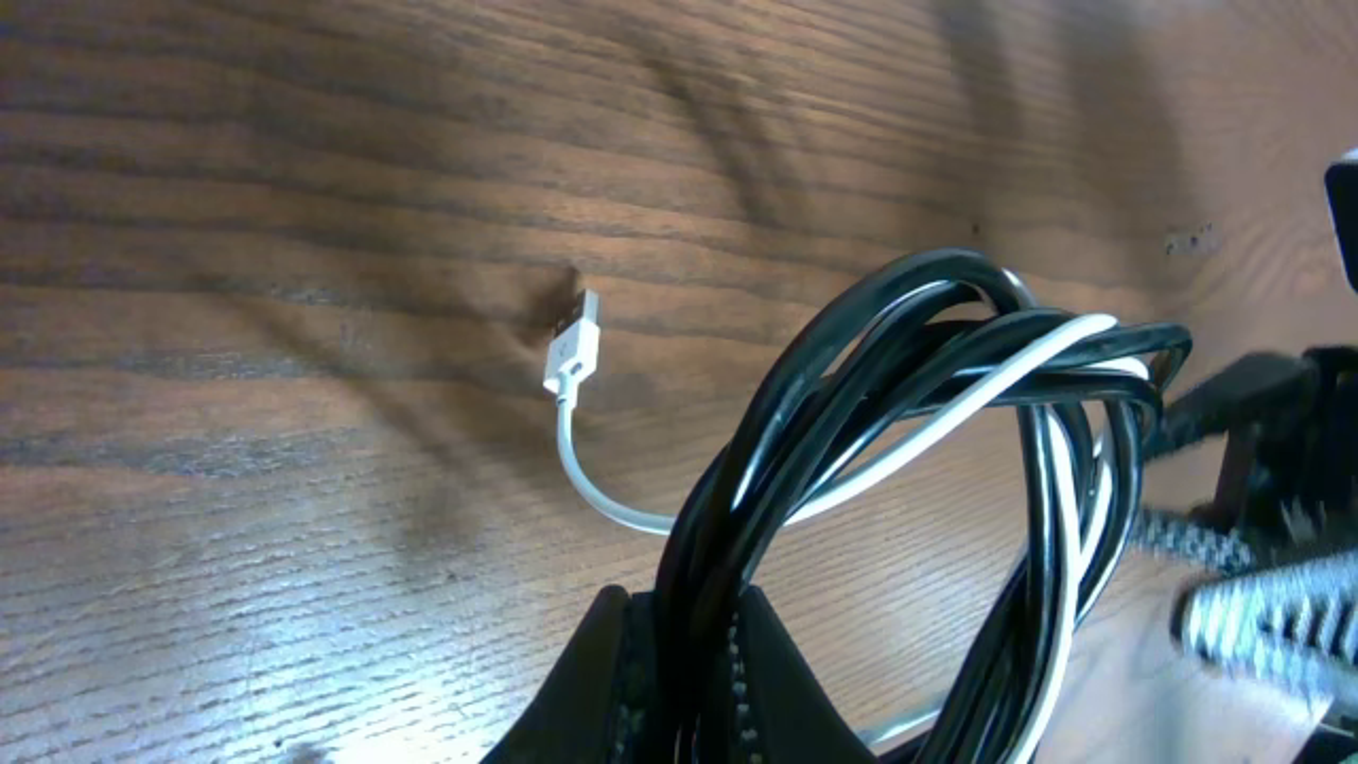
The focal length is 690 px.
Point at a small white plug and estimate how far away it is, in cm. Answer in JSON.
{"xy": [573, 353], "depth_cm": 17.3}
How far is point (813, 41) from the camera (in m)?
0.23
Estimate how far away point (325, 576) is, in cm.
15.0
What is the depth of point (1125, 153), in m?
0.37
